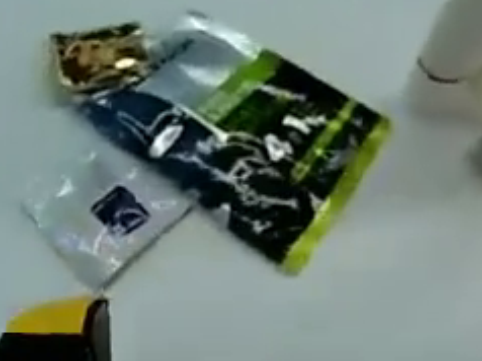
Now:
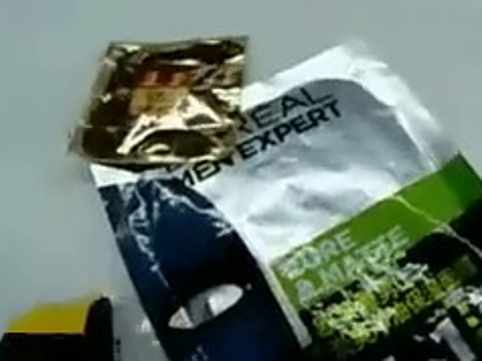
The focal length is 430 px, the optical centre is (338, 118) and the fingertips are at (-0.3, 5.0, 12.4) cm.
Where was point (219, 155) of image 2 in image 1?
[143, 74]
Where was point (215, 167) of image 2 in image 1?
[141, 79]
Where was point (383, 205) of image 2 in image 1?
[236, 75]
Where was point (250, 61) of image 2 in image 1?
[144, 31]
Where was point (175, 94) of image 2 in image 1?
[105, 52]
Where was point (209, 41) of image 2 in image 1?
[115, 26]
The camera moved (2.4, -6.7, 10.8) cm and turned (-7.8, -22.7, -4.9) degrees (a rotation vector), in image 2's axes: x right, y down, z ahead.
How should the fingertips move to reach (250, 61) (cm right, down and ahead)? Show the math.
Same point in image 1: (144, 31)
Lens distortion: too large to triangulate
Depth by eye ≈ 16.9 cm
Right of the camera ≈ -3.6 cm
Down from the camera ≈ -2.3 cm
From the fingertips = (right, down, depth) - fingertips = (-3.6, -2.3, 16.9) - (-0.3, 5.0, 12.4) = (-3.3, -7.3, 4.5) cm
Would closing now pinch that exact spot? no
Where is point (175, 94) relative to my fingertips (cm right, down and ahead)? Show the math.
Same point in image 1: (105, 52)
Lens distortion: too large to triangulate
Depth by eye ≈ 15.7 cm
Right of the camera ≈ -6.3 cm
Down from the camera ≈ -0.9 cm
From the fingertips = (right, down, depth) - fingertips = (-6.3, -0.9, 15.7) - (-0.3, 5.0, 12.4) = (-6.0, -5.9, 3.3) cm
Would closing now pinch that exact spot? no
